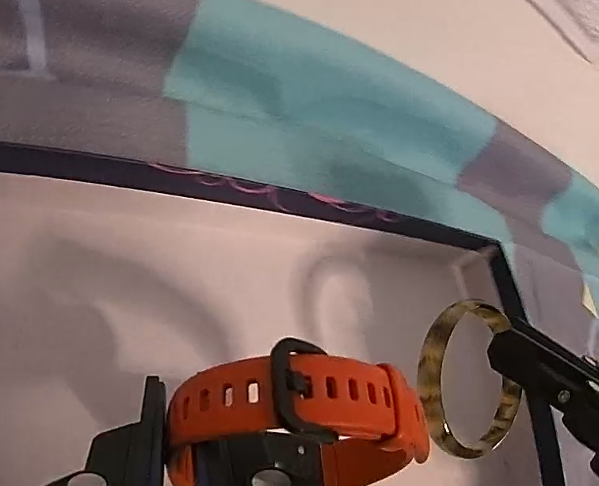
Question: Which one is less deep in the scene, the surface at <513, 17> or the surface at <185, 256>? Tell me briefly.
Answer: It looks like the surface at <185, 256> is nearer.

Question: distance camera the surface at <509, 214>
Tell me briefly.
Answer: Its depth is about 0.373 m.

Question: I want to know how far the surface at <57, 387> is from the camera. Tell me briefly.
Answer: That's 0.131 m.

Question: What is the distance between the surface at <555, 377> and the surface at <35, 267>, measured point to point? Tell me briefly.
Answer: It comes to 0.200 m.

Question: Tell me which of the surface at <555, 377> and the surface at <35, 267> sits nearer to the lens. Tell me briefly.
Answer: It looks like the surface at <35, 267> is nearer.

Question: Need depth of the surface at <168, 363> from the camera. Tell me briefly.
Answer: 0.158 m.

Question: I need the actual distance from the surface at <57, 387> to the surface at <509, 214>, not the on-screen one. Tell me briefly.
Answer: Roughly 0.353 m.

